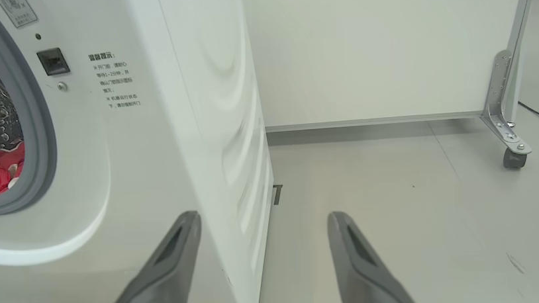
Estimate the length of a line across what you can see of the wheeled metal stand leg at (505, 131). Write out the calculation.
Actual size ≈ 23.1 cm
Edges: (493, 70), (513, 168)
Size in the image = sqrt((513 - 493)^2 + (168 - 70)^2) = 100 px
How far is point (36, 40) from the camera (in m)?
0.250
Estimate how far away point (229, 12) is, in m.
0.458
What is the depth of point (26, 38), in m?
0.249
